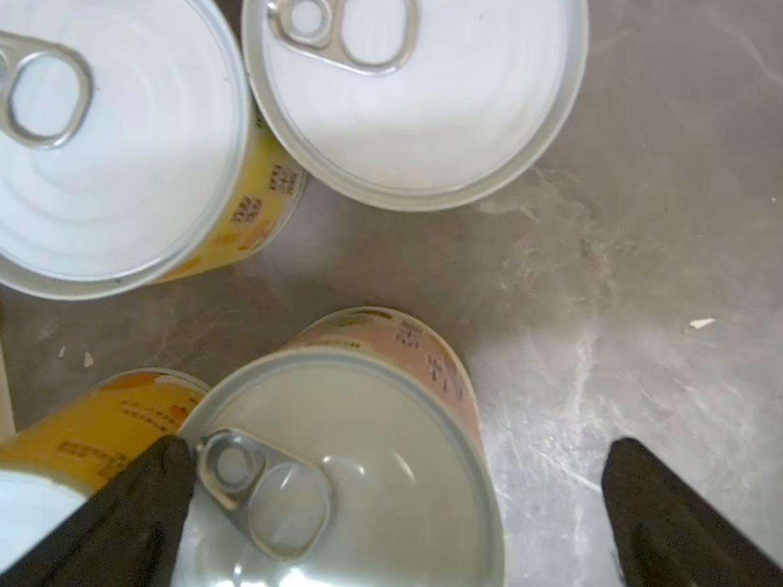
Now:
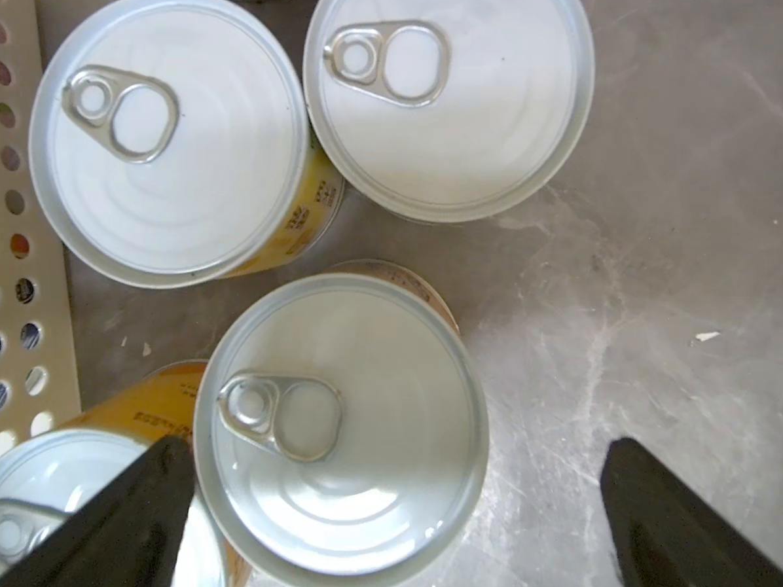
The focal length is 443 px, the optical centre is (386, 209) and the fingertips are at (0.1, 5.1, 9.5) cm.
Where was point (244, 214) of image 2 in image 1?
[177, 209]
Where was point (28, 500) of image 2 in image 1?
out of view
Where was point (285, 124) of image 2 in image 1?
[223, 99]
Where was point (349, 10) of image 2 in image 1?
out of view
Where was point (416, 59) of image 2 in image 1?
[378, 17]
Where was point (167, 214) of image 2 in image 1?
[83, 210]
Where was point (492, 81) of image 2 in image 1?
[469, 44]
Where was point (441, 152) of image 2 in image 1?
[411, 129]
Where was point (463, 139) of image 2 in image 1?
[436, 113]
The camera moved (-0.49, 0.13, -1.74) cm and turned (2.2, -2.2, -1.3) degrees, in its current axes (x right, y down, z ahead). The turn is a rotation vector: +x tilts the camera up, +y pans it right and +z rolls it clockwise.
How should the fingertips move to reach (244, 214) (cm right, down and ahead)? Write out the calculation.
Match in image 1: (177, 209)
Lens distortion: small
Without the rotation = (177, 209) rotated by (-2.2, 2.2, 1.3) degrees = (197, 221)
Shift in x = 197 - 244 = -47 px
Pixels from centre = 197 - 386 = -189 px
Depth = (focal length * move right - pixels from centre * move ahead) / shift = (443 * (-0.49) - (-189) * (-1.74)) / (-47) = (-217.07 - 328.86) / (-47) = -545.93 / (-47) = 11.6 cm
Right of the camera = (x - centre x) * depth / focal length = (244 - 386) * 11.6 / 443 = -3.7 cm
Down from the camera = (y - centre y) * depth / focal length = (214 - 209) * 11.6 / 443 = 0.1 cm
Offset = (right, down, depth) - fingertips = (-3.7, 0.1, 11.6) - (0.1, 5.1, 9.5) = (-3.8, -5.0, 2.1) cm
Between the fingers? no
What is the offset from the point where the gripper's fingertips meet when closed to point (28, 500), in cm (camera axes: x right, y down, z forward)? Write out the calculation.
Match in image 1: out of view, so can't triangulate
Estimated depth ~ 11.5 cm
Right of the camera ~ -9.4 cm
Down from the camera ~ 7.1 cm
Offset = (right, down, depth) - fingertips = (-9.4, 7.1, 11.5) - (0.1, 5.1, 9.5) = (-9.5, 2.0, 2.0) cm
Between the fingers? no
